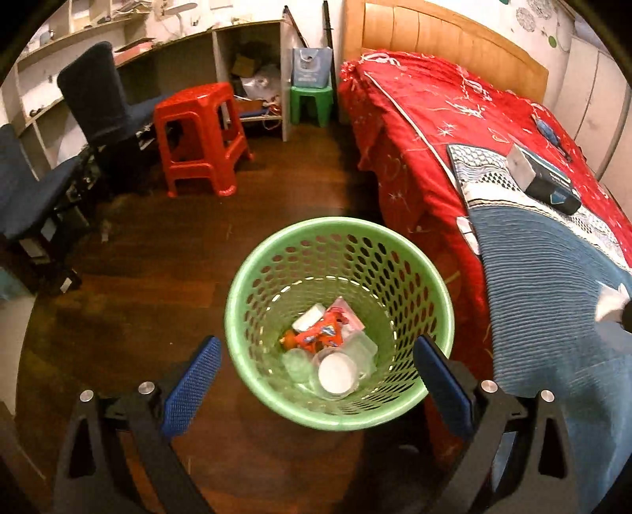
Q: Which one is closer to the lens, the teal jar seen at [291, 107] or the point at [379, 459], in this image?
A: Not found
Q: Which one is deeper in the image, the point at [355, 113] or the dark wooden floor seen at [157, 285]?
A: The point at [355, 113]
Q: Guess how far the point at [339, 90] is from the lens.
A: About 1022 millimeters
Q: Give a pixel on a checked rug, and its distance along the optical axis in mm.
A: No checked rug visible
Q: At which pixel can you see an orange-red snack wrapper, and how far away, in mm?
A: [316, 334], 433 millimeters
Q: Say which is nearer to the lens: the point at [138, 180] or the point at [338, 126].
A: The point at [138, 180]
